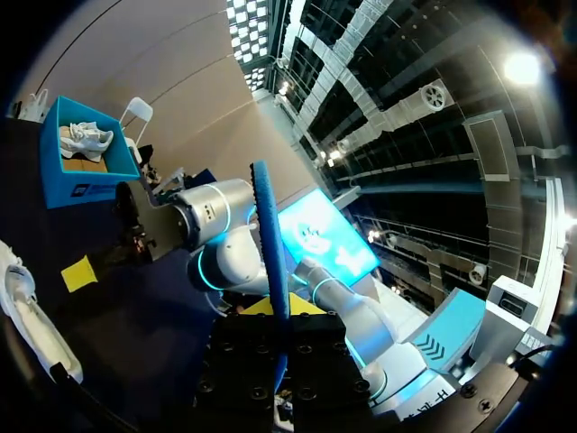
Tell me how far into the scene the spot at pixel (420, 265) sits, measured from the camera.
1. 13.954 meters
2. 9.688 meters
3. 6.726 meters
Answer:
3
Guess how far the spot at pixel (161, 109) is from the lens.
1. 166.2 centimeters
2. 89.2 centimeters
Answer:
1
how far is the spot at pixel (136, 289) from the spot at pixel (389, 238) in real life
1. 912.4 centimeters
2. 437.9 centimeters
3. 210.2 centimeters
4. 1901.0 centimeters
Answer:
1
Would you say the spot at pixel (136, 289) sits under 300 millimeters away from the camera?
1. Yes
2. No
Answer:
2
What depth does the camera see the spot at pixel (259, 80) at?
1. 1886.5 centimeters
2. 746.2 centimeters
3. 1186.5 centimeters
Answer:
2
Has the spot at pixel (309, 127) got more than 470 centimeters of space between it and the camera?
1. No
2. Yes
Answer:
2
